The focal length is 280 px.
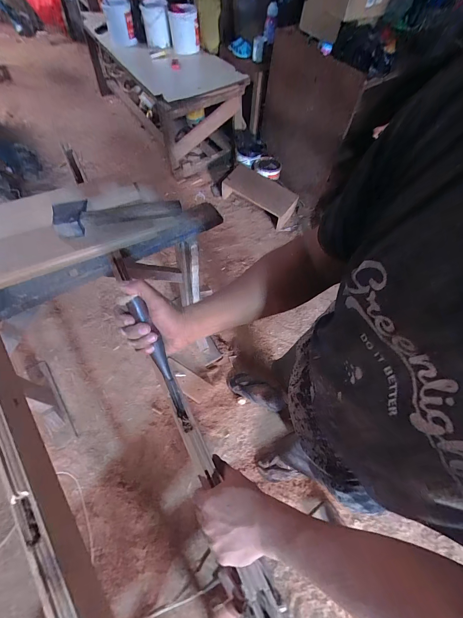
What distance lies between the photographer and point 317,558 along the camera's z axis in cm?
32.5

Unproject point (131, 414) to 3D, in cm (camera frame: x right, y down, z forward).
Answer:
(-46.5, 48.9, 128.6)

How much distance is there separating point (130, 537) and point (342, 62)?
2.047m

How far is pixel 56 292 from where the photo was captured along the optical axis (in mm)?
709

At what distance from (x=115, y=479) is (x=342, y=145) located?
177.5 centimetres

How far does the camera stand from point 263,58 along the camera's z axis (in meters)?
1.422

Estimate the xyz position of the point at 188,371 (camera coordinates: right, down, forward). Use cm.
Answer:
(-20.8, 30.3, 135.0)

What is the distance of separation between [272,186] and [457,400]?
176.4 cm

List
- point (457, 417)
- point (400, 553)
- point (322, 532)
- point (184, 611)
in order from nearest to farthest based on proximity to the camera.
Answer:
point (457, 417)
point (400, 553)
point (322, 532)
point (184, 611)

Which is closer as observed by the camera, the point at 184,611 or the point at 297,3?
the point at 184,611

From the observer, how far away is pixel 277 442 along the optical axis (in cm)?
124.7

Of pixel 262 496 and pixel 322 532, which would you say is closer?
pixel 322 532

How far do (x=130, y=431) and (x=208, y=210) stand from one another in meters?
1.039

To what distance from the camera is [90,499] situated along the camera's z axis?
1109 mm

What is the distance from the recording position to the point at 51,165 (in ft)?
6.536

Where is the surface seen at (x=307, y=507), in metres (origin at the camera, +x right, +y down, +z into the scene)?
(0.317, 0.826, 1.153)

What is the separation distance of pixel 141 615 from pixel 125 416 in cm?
67.6

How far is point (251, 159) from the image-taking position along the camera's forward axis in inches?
67.96

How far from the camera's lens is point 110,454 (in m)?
1.204

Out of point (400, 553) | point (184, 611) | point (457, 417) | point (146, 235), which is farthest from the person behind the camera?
point (184, 611)

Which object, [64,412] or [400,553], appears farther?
[64,412]

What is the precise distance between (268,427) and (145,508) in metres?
0.602

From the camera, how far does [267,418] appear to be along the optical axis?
1289 millimetres
